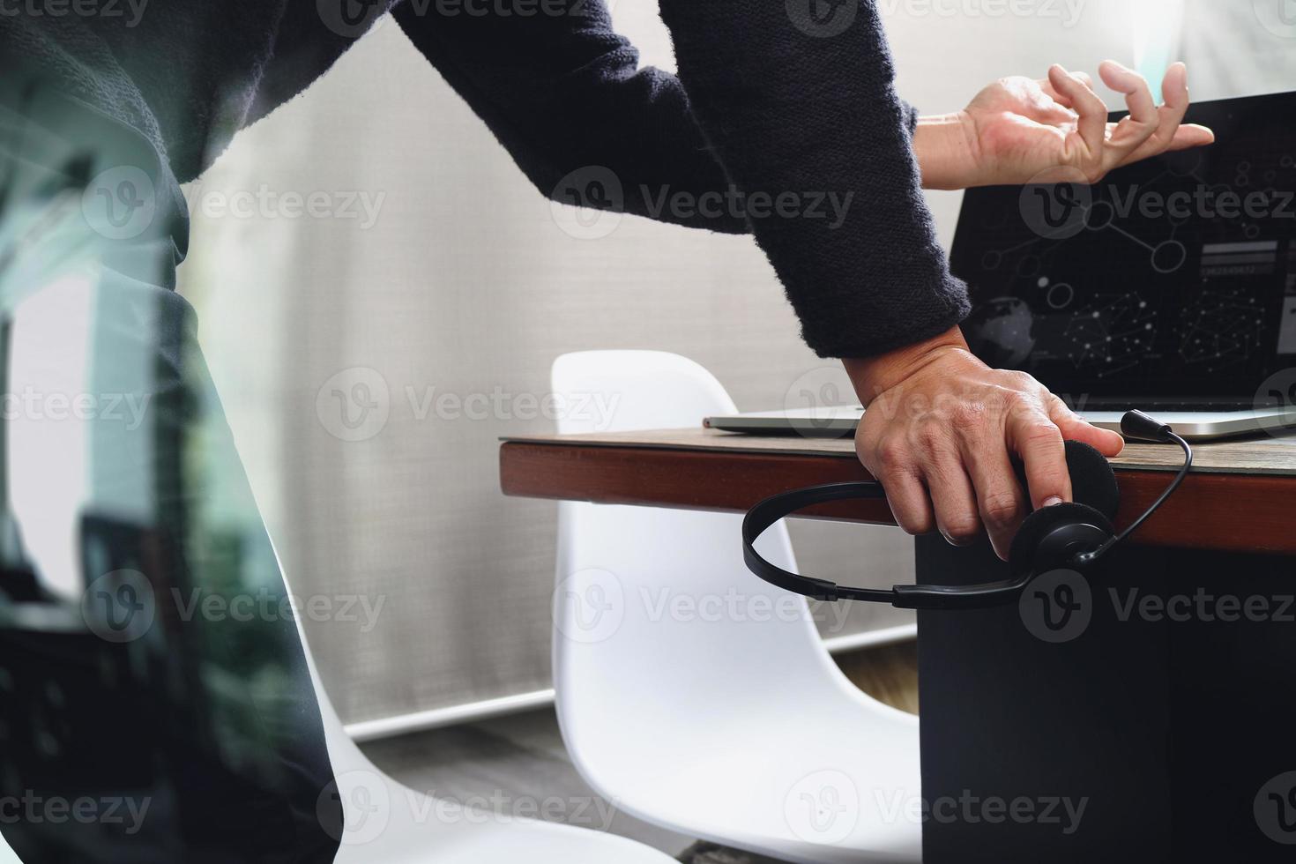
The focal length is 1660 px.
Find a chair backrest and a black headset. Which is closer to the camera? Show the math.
Chair backrest: at (665, 580), depth ≈ 168.9 cm
Black headset: at (1026, 551), depth ≈ 73.4 cm
Comparison: 73.4 < 168.9
Answer: black headset
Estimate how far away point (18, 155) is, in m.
0.722
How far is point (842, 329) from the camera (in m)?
0.834
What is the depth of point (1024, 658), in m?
1.145
